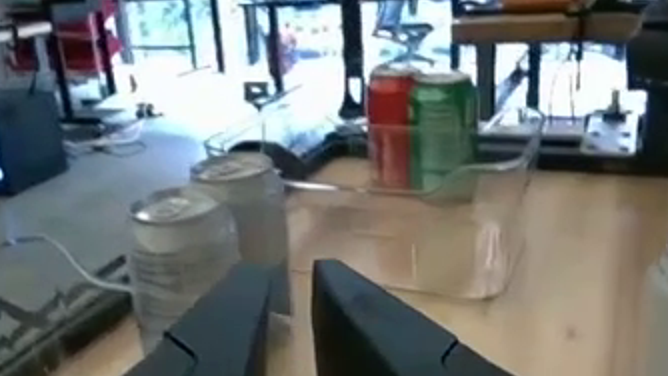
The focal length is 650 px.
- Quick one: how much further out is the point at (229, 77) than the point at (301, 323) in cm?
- Estimated 424.8 centimetres.
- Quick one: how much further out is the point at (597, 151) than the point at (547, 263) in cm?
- Estimated 21.2 centimetres.
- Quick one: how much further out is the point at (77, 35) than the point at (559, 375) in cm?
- Estimated 402.8 centimetres.
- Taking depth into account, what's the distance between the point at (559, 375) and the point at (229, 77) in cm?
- Straight line: 450.4 centimetres.
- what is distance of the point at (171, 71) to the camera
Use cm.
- Around 479.0 centimetres.
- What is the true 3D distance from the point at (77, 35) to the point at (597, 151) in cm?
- Roughly 438.7 centimetres.
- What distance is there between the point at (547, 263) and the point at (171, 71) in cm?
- That's roughly 458.9 centimetres.
